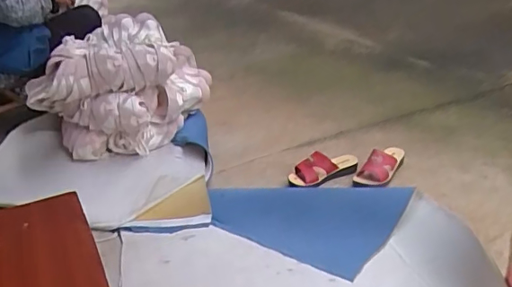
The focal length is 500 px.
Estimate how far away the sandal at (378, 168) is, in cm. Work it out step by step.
Edge pixels: (353, 185), (404, 151)
Real size ≈ 18.1 cm
Size in the image = √((404 - 353)² + (185 - 151)²) = 61 px
Distance = focal length · real size / size in the image = 500 · 18.1 / 61 = 148.4 cm
